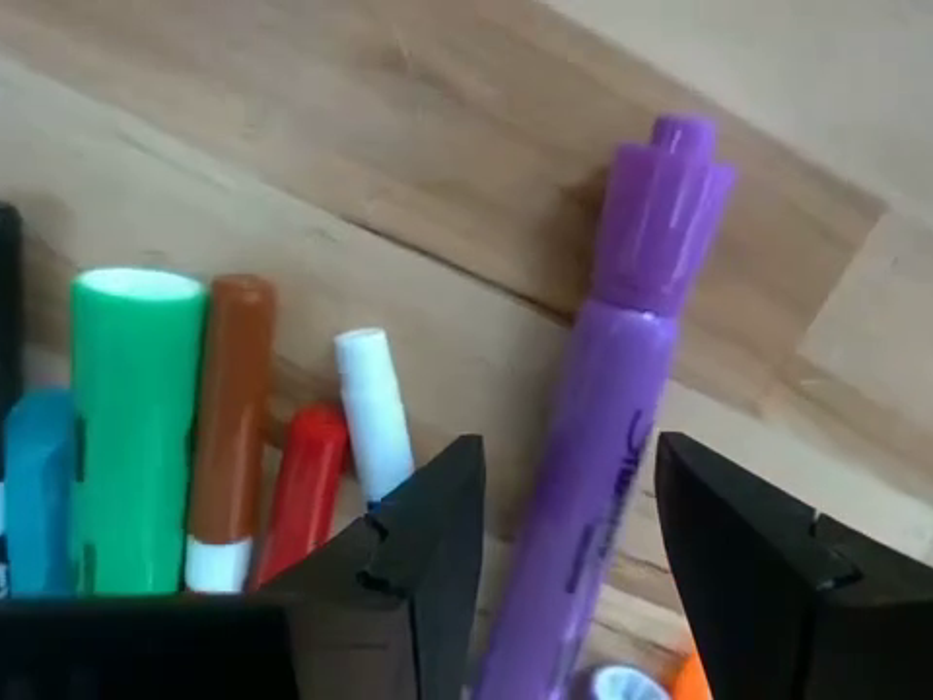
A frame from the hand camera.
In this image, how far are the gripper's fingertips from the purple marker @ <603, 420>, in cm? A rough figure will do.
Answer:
About 1 cm.
